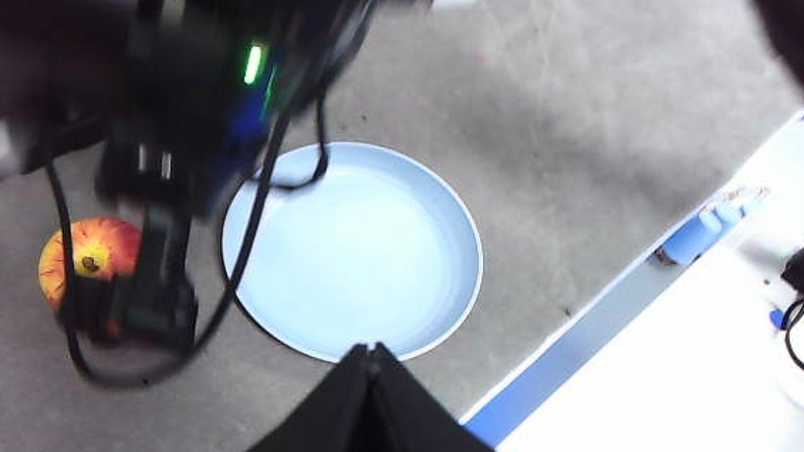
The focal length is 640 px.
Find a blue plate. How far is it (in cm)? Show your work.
Position in the image: (350, 246)
Opposite edges: (259, 225), (479, 292)
Size in pixels = √((479 - 259)² + (292 - 225)²) = 230 px
Actual size ≈ 17.6 cm
Distance from the camera = focal length × actual size / size in pixels = 640 × 17.6 / 230 = 49.0 cm
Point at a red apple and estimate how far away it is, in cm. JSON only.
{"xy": [87, 257], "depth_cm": 40.6}
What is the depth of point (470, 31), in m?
0.681
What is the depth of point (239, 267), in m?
0.462
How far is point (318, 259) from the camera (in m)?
0.491
